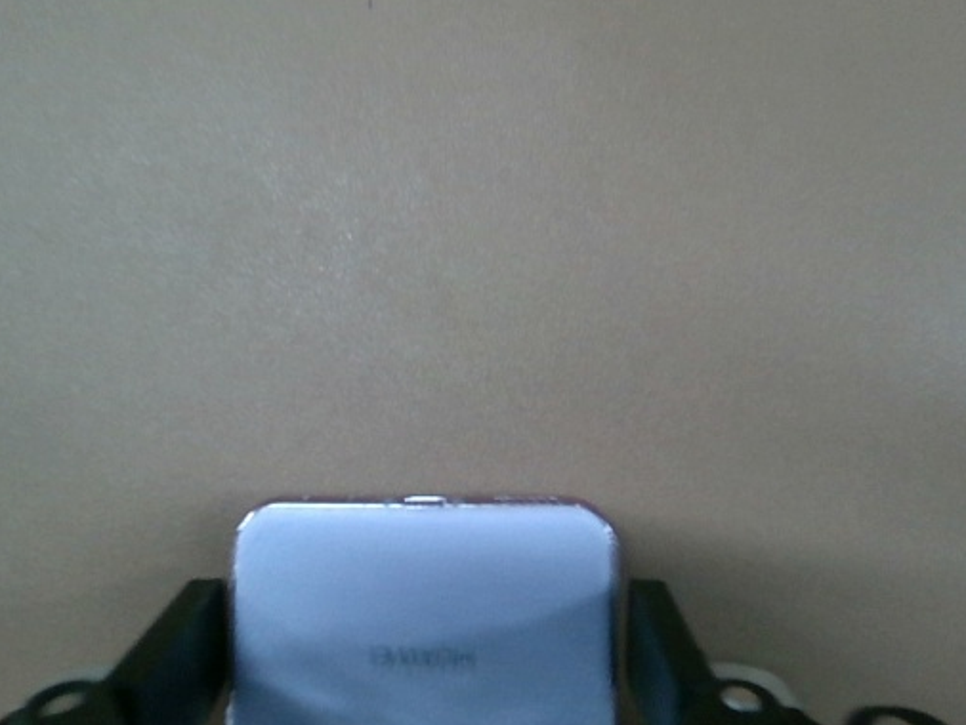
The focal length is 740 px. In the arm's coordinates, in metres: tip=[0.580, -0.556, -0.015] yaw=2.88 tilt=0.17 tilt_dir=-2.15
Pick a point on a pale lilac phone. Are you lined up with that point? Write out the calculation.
Pale lilac phone: at (426, 640)
Spot straight below the gripper: (427, 602)
Gap right in the picture ≈ 0.000 m
Gap up in the picture ≈ 0.006 m, after correcting for the viewing angle (in raw pixels, the point is below the landing spot)
Picture right, in the arm's axes = (cos(yaw), sin(yaw)) = (cos(2.88), sin(2.88)) = (-0.966, 0.259)
Picture up, in the arm's axes = (-sin(yaw), cos(yaw)) = (-0.259, -0.966)
Move = gap right × picture right + gap up × picture up = 0.000 × (-0.966, 0.259) + 0.006 × (-0.259, -0.966) = (-0.002, -0.006) m
Target = tip + move = (0.580, -0.556) + (-0.002, -0.006) = (0.578, -0.562) m
Distance to move = √((-0.002)² + (-0.006)²) = 0.006 m
Lined up (within 0.02 m)? 0.006 < 0.02, so yes
